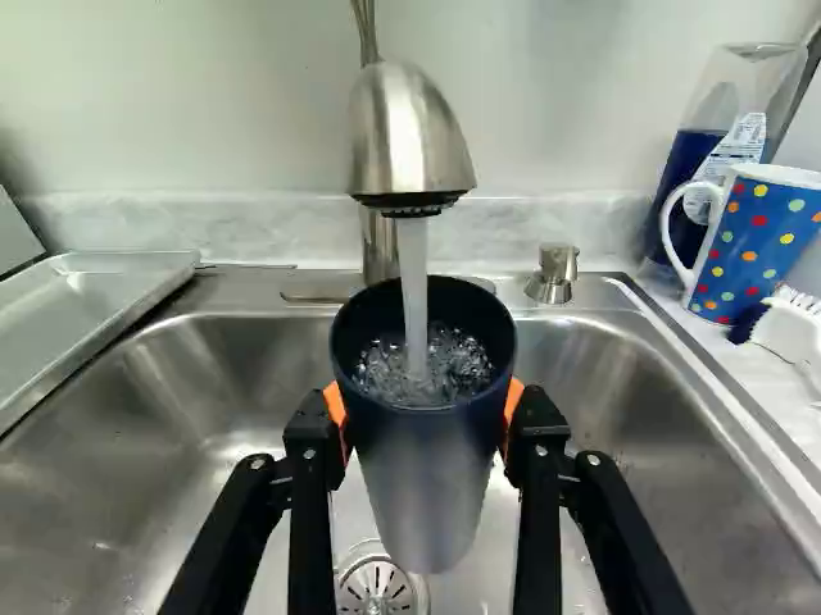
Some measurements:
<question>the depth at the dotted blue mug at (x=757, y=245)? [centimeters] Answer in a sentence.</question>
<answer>From the viewpoint of this photo, the dotted blue mug at (x=757, y=245) is 26 centimeters away.</answer>
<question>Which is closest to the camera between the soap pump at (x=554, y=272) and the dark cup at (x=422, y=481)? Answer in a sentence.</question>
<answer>Of the soap pump at (x=554, y=272) and the dark cup at (x=422, y=481), nearest the camera position is the dark cup.</answer>
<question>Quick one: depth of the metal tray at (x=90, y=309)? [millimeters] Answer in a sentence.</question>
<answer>The z-distance from the camera to the metal tray at (x=90, y=309) is 359 millimeters.</answer>
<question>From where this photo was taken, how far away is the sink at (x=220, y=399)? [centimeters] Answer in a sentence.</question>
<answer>The camera is separated from the sink at (x=220, y=399) by 39 centimeters.</answer>
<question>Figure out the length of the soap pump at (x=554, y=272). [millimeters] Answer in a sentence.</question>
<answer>The object referred to as the soap pump at (x=554, y=272) is roughly 66 millimeters long.</answer>
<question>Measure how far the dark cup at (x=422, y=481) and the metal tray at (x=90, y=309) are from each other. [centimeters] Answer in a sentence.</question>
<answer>The dark cup at (x=422, y=481) and the metal tray at (x=90, y=309) sit about 47 centimeters from each other.</answer>
